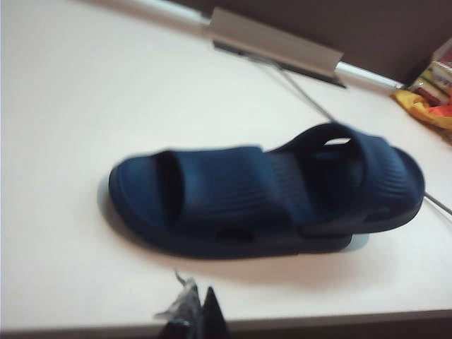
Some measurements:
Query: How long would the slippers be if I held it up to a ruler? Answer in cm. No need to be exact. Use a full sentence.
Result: The longest measurement of the slippers is around 31 centimetres.
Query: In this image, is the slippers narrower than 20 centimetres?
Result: yes
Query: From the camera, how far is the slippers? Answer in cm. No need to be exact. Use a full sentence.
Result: The slippers lies at roughly 29 centimetres from the camera.
